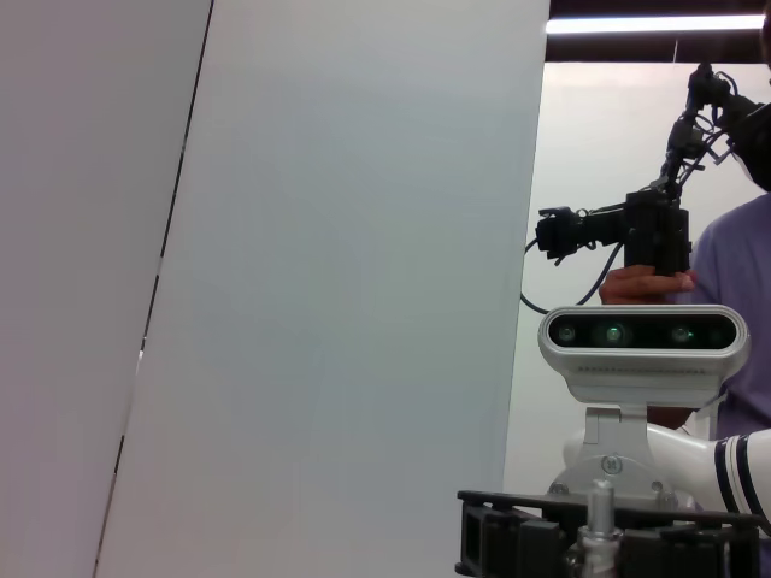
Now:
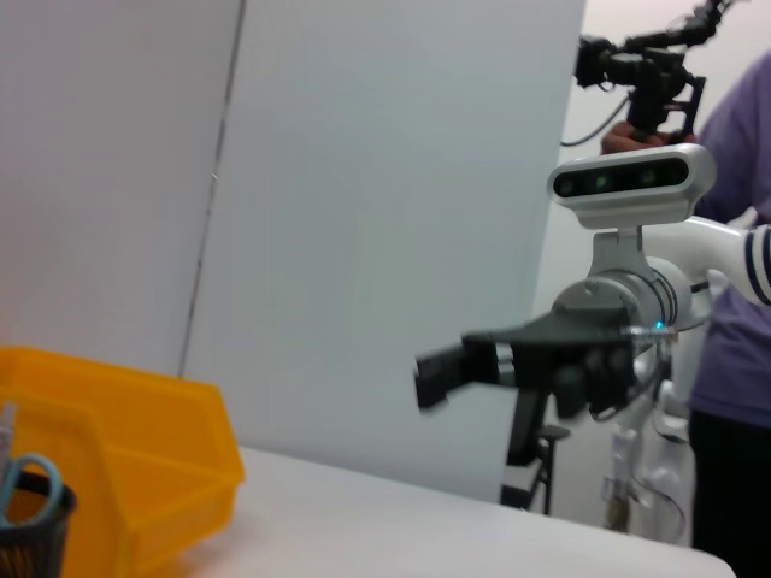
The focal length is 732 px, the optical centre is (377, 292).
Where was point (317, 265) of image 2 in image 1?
[252, 467]
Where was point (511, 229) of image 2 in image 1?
[470, 422]
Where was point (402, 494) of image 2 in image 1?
out of view
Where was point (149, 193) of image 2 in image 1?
[56, 392]
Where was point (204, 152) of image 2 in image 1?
[127, 341]
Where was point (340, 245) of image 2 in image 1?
[279, 442]
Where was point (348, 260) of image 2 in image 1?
[288, 460]
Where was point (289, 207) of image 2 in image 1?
[222, 400]
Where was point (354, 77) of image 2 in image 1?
[296, 260]
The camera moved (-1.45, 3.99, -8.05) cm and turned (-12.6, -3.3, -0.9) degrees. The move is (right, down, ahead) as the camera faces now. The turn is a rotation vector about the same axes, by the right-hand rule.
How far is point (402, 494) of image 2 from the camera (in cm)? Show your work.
In image 1: out of view, so can't triangulate
Depth by eye ≈ 76.4 cm
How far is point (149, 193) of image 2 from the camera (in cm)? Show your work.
In image 1: (56, 392)
Lens distortion: small
Without the rotation = (56, 392) rotated by (12.6, 3.3, 0.9) degrees = (106, 225)
Disparity in x = 106 - 149 = -43 px
Pixels from centre = 106 - 377 = -271 px
Depth = (focal length × move right - pixels from centre × move ahead) / disparity = (732 × (-1.45) - (-271) × (-8.05)) / (-43) = (-1061.4 - 2181.55) / (-43) = -3242.95 / (-43) = 75.4 cm
